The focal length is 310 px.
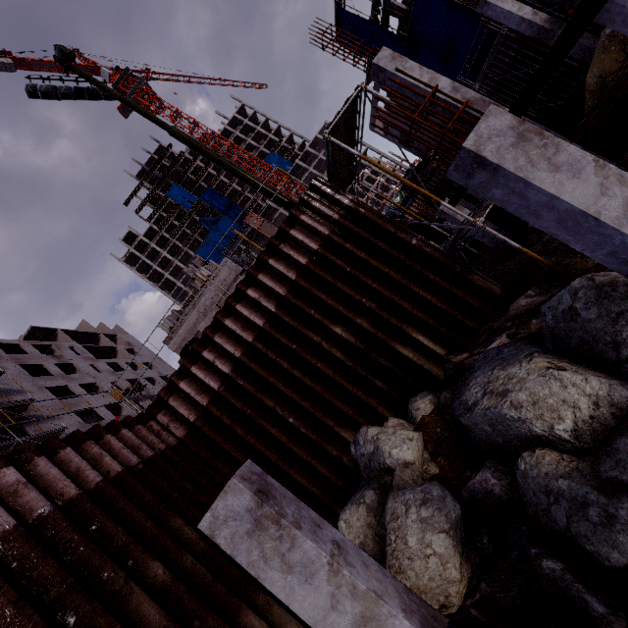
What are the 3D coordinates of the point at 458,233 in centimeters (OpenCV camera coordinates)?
(409, -229, 888)

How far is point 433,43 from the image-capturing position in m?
27.4

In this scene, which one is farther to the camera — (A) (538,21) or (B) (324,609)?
(A) (538,21)

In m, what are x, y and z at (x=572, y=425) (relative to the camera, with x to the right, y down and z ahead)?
(2.95, 1.27, 3.59)

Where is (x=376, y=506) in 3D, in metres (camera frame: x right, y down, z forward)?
(1.01, 3.14, 5.11)

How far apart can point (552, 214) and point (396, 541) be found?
4.28m

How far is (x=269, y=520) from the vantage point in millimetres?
3176

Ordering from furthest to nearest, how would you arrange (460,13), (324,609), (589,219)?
(460,13)
(589,219)
(324,609)

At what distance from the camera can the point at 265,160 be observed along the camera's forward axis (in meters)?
77.4

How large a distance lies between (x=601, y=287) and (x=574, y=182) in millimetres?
1792

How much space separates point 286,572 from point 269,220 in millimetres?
79179

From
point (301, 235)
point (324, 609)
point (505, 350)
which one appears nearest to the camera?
point (324, 609)

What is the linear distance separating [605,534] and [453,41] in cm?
3521

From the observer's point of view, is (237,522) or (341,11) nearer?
(237,522)

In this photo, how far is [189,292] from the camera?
76.4m

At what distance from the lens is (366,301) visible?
26.5 feet

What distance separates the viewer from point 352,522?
5.20m

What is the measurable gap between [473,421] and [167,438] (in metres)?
7.01

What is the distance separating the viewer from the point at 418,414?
6.20 m

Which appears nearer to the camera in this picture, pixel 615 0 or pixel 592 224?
pixel 592 224

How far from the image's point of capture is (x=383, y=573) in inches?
135

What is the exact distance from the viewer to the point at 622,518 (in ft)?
9.41

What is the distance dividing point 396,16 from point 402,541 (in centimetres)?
3992
